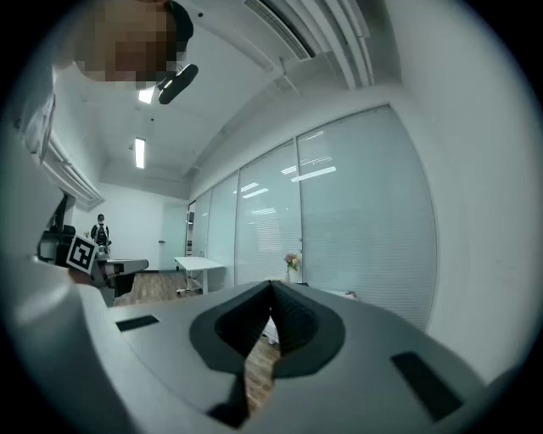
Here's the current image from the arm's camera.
Is it pixel (206,126) or pixel (323,253) that's farther from the camera? Farther: pixel (206,126)
Please compare pixel (356,278) and pixel (221,171) and say which is nearer to the camera. Pixel (356,278), I think.
How far is pixel (234,132) from where the picture was taken? Approximately 2.63 meters.
Depth order question: does pixel (294,99) come after pixel (182,277) going away from the camera? No.
